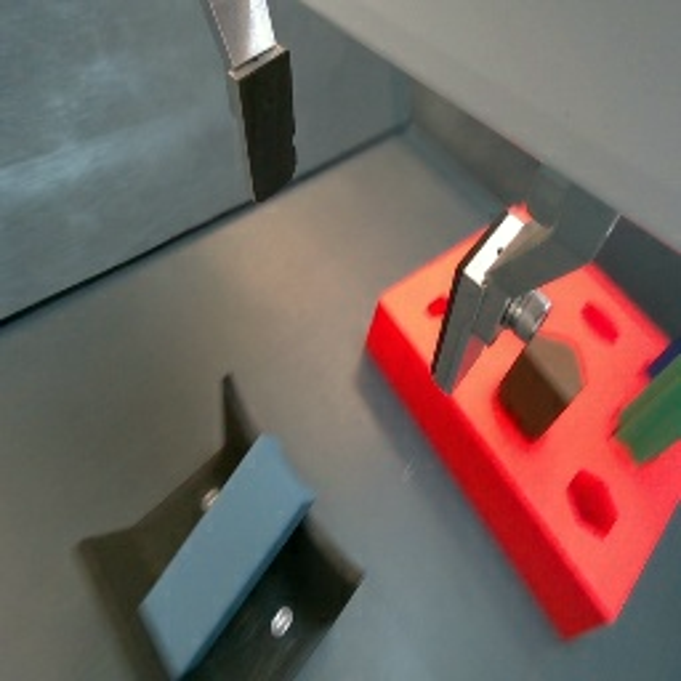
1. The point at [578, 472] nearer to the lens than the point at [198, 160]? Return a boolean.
True
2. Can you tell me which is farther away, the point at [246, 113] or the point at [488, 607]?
point at [488, 607]
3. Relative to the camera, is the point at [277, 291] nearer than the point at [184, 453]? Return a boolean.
False
